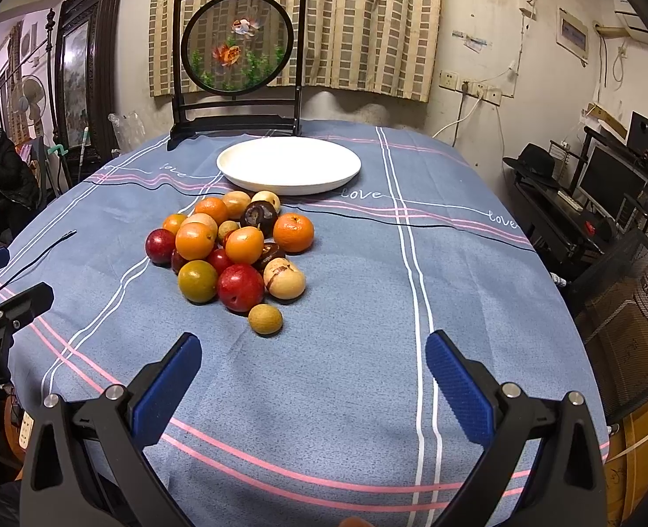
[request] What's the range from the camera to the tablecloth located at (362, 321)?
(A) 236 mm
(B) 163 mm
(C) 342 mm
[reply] A
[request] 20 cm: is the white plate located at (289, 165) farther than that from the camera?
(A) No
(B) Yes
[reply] B
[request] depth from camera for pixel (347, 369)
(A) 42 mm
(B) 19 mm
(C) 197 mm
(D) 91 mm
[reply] C
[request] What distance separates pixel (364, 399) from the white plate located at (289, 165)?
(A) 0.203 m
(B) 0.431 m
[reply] B
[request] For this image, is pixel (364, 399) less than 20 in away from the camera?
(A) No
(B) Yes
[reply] B
